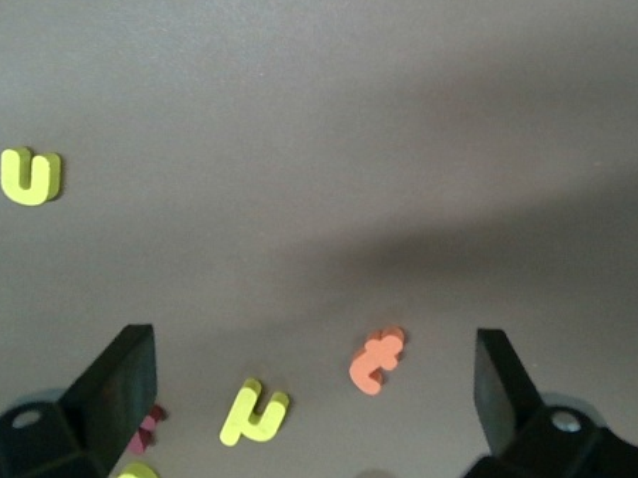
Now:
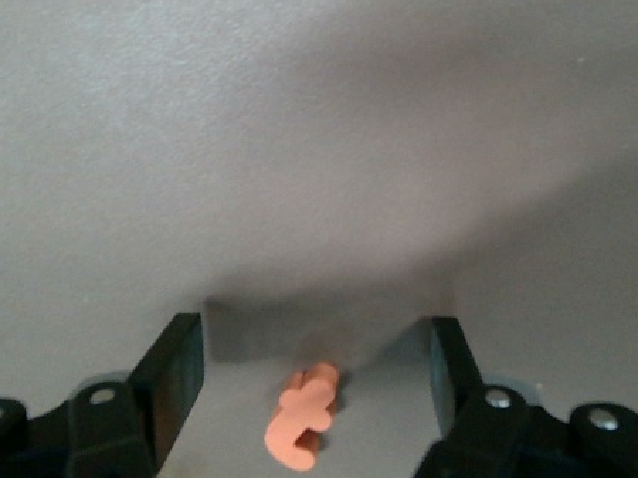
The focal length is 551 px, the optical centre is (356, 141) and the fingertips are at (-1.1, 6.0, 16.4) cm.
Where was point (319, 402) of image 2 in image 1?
[391, 350]
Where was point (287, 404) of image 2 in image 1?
[369, 349]
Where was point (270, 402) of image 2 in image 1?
[355, 346]
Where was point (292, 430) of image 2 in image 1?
[369, 366]
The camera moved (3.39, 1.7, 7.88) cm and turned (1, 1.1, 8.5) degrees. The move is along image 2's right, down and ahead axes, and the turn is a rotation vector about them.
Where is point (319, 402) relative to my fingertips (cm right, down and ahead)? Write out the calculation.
In image 1: (391, 350)
Lens distortion: small
Without the rotation = (391, 350) rotated by (-1, -1.1, -8.5) degrees = (412, 354)
Shift in x = 412 − 319 = 93 px
Pixels from centre = 412 − 356 = 56 px
Depth = (focal length × move right − pixels from centre × move ahead) / shift = (551 × 3.39 − 56 × 7.88) / 93 = (1867.89 − 441.28) / 93 = 1426.61 / 93 = 15.3 cm
Right of the camera = (x − centre x) × depth / focal length = (319 − 356) × 15.3 / 551 = -1.0 cm
Down from the camera = (y − centre y) × depth / focal length = (402 − 141) × 15.3 / 551 = 7.2 cm
Offset = (right, down, depth) − fingertips = (-1.0, 7.2, 15.3) − (-1.1, 6.0, 16.4) = (0.1, 1.2, -1.1) cm
Between the fingers? maybe
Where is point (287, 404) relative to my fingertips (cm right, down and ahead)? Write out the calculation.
In image 1: (369, 349)
Lens distortion: small
Without the rotation = (369, 349) rotated by (-1, -1.1, -8.5) degrees = (390, 356)
Shift in x = 390 − 287 = 103 px
Pixels from centre = 390 − 356 = 34 px
Depth = (focal length × move right − pixels from centre × move ahead) / shift = (551 × 3.39 − 34 × 7.88) / 103 = (1867.89 − 267.92) / 103 = 1599.97 / 103 = 15.5 cm
Right of the camera = (x − centre x) × depth / focal length = (287 − 356) × 15.5 / 551 = -1.9 cm
Down from the camera = (y − centre y) × depth / focal length = (404 − 141) × 15.5 / 551 = 7.4 cm
Offset = (right, down, depth) − fingertips = (-1.9, 7.4, 15.5) − (-1.1, 6.0, 16.4) = (-0.8, 1.4, -0.9) cm
Between the fingers? maybe
